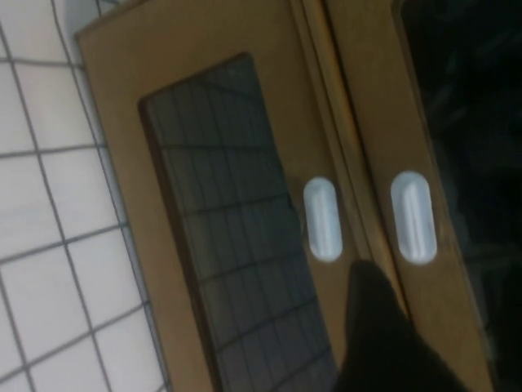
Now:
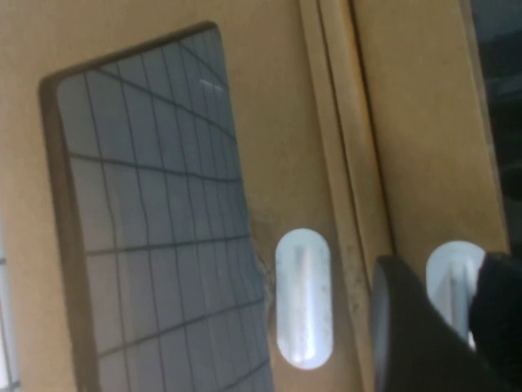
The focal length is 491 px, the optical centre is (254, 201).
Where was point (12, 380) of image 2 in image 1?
[143, 299]
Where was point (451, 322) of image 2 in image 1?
[404, 219]
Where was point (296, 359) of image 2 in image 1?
[322, 256]
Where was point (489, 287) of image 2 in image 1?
on the gripper
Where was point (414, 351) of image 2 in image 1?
on the gripper
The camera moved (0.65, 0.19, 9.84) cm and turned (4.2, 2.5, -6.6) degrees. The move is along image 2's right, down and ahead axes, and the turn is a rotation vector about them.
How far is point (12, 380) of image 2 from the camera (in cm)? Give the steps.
Match in image 1: (143, 299)
Lens distortion: small
Corrected for the turn = (143, 299) rotated by (-4.2, -2.5, 6.6) degrees = (105, 323)
Disparity in x = 105 - 12 = 93 px
Pixels from centre = 105 - 254 = -149 px
Depth = (focal length * move right - pixels from centre * move ahead) / disparity = (491 * 0.65 - (-149) * 9.84) / 93 = (319.15 - (-1466.16)) / 93 = 1785.31 / 93 = 19.2 cm
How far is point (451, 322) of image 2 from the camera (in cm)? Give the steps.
Match in image 1: (404, 219)
Lens distortion: small
Corrected for the turn = (404, 219) rotated by (-4.2, -2.5, 6.6) degrees = (377, 271)
Disparity in x = 377 - 451 = -74 px
Pixels from centre = 377 - 254 = 123 px
Depth = (focal length * move right - pixels from centre * move ahead) / disparity = (491 * 0.65 - 123 * 9.84) / (-74) = (319.15 - 1210.32) / (-74) = -891.17 / (-74) = 12.0 cm
